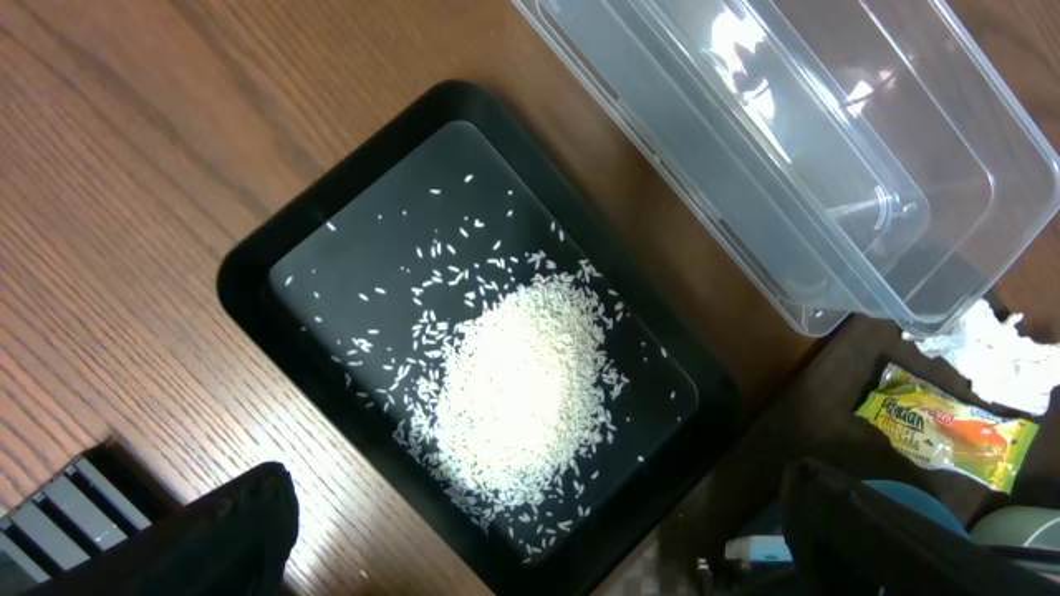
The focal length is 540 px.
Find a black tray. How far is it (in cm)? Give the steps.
Pixel: (333, 249)
Opposite edges: (330, 172), (658, 518)
Size in the image = sqrt((658 - 330)^2 + (518 - 172)^2) = 477 px
Actual size: about 29.0 cm
Depth = focal length * actual size / size in the image = 540 * 29.0 / 477 = 32.8 cm
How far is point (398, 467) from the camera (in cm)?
32.5
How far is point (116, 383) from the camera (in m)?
0.31
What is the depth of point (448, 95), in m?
0.32
